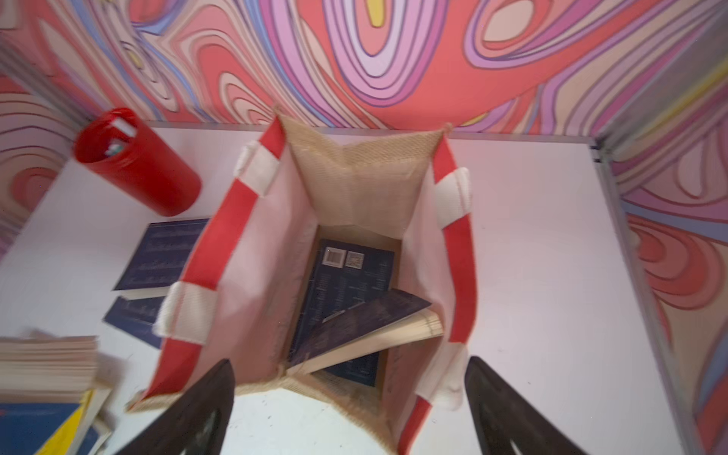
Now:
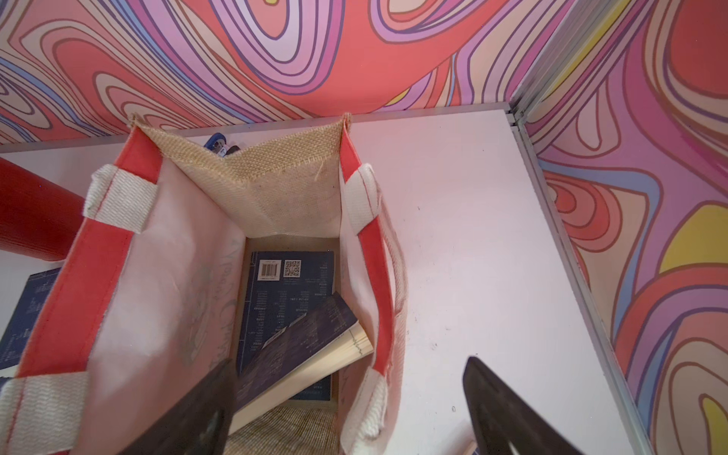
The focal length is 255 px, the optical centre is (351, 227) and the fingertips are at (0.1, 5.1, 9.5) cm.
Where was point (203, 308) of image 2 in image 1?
[282, 275]
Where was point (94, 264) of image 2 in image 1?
[233, 212]
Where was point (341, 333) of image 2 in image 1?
[415, 312]
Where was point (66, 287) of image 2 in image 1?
[216, 225]
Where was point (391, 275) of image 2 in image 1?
[476, 267]
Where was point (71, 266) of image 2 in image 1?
[220, 211]
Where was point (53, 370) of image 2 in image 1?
[200, 283]
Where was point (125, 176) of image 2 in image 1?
[263, 150]
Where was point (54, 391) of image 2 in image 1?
[199, 299]
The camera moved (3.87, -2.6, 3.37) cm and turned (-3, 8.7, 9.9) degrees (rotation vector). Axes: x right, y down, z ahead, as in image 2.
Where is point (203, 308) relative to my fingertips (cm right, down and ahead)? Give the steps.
In image 1: (282, 275)
Lens distortion: small
Without the rotation = (282, 275) rotated by (3, -8.7, -9.9) degrees = (248, 278)
Disparity in x = 248 - 203 = 45 px
Pixels from centre = 248 - 351 = -103 px
Depth = (focal length * move right - pixels from centre * move ahead) / disparity = (255 * 3.87 - (-103) * 3.37) / 45 = (986.85 - (-347.11)) / 45 = 1333.96 / 45 = 29.6 cm
Right of the camera: about -17.2 cm
Down from the camera: about 8.8 cm
Offset = (right, down, depth) - fingertips = (-17.2, 8.8, 29.6) - (0.1, 5.1, 9.5) = (-17.3, 3.7, 20.1) cm
Between the fingers? no
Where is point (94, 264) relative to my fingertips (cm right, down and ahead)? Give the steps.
In image 1: (233, 212)
Lens distortion: small
Without the rotation = (233, 212) rotated by (3, -8.7, -9.9) degrees = (180, 223)
Disparity in x = 180 - 94 = 86 px
Pixels from centre = 180 - 351 = -171 px
Depth = (focal length * move right - pixels from centre * move ahead) / disparity = (255 * 3.87 - (-171) * 3.37) / 86 = (986.85 - (-576.27)) / 86 = 1563.12 / 86 = 18.2 cm
Right of the camera = (x - centre x) * depth / focal length = (94 - 351) * 18.2 / 255 = -18.3 cm
Down from the camera = (y - centre y) * depth / focal length = (264 - 227) * 18.2 / 255 = 2.6 cm
Offset = (right, down, depth) - fingertips = (-18.3, 2.6, 18.2) - (0.1, 5.1, 9.5) = (-18.4, -2.5, 8.7) cm
Between the fingers? no
